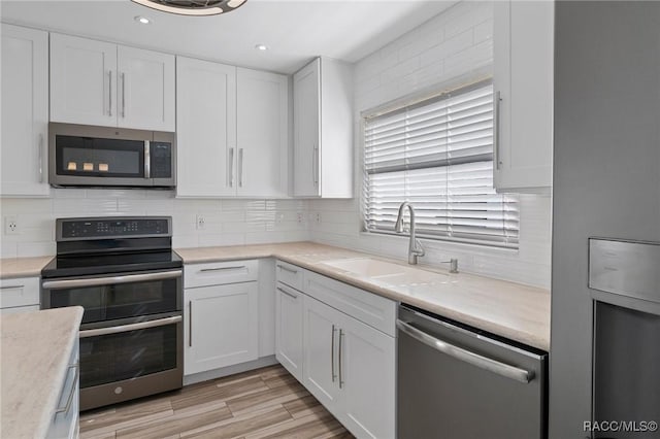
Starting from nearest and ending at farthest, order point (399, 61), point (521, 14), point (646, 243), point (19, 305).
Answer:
point (646, 243) → point (521, 14) → point (19, 305) → point (399, 61)

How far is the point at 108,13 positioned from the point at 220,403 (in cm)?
253

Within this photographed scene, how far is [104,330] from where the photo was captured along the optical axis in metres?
2.31

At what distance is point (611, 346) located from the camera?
75cm

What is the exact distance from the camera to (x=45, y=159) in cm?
247

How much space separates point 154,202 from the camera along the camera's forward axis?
3.06 meters

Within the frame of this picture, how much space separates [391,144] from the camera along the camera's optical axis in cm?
270

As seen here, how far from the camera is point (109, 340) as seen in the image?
234 cm

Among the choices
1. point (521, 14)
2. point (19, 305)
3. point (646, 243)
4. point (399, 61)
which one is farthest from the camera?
point (399, 61)

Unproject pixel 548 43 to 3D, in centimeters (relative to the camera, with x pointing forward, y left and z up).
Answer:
(127, -74, 60)

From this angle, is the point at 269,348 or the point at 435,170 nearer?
the point at 435,170

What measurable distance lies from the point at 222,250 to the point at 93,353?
3.61 feet

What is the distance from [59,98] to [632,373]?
319 cm

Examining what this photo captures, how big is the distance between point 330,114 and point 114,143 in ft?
5.24

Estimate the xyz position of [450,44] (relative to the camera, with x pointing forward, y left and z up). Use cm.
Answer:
(215, -69, 100)

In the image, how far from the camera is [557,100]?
0.84 metres

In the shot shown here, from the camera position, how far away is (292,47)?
275 cm

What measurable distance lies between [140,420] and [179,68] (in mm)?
2455

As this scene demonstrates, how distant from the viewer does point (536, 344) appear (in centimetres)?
102

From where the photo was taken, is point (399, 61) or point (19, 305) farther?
point (399, 61)

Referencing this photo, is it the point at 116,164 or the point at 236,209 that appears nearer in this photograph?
the point at 116,164

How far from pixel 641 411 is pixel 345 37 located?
251 cm

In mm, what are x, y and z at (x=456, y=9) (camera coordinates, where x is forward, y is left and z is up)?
(2096, -709, 1177)
